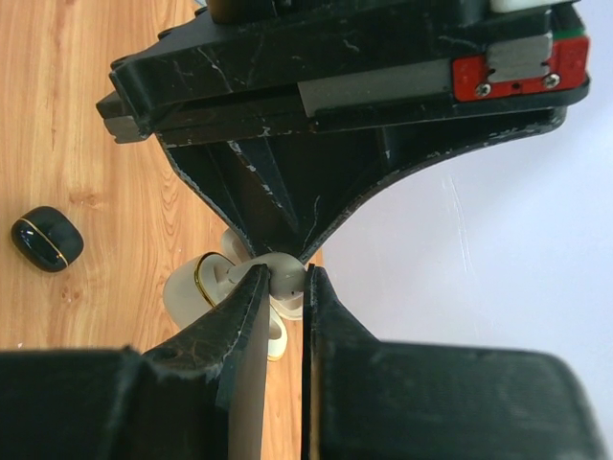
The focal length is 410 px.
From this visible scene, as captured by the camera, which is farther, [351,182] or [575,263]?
[575,263]

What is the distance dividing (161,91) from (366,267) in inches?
24.12

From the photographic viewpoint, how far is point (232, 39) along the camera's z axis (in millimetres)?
77

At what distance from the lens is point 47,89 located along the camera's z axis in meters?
0.38

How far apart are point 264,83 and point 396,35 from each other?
2.7 centimetres

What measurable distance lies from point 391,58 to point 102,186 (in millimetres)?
399

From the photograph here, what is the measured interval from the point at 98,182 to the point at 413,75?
39.9 cm

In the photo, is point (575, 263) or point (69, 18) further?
point (575, 263)

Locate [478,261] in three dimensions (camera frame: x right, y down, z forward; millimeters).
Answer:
(243, 44, 586)

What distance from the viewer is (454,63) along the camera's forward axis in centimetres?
7.0

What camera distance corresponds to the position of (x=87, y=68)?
416 mm

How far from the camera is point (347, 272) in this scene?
2.294 ft

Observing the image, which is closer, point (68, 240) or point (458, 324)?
point (68, 240)

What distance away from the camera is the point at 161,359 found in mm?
71

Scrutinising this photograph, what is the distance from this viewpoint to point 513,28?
2.51 inches

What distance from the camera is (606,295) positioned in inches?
19.63

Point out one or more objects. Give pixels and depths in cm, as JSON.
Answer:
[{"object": "open white charging case", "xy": [188, 291], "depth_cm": 17.0}, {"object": "white earbud", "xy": [284, 272], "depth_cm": 14.6}]

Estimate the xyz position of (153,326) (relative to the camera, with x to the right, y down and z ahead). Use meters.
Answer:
(-0.159, 0.100, 0.423)
